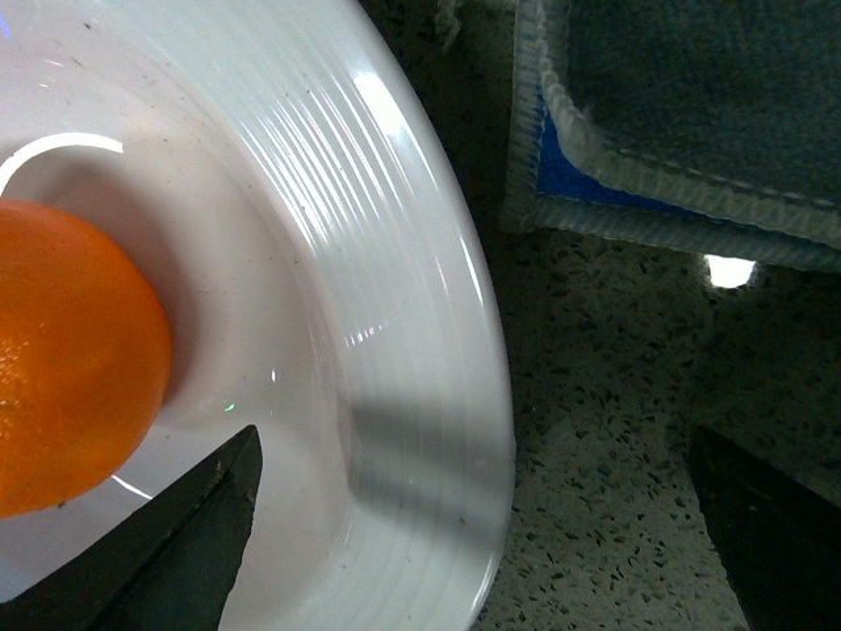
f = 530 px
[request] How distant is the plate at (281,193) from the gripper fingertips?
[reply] Looks like 5.5 cm.
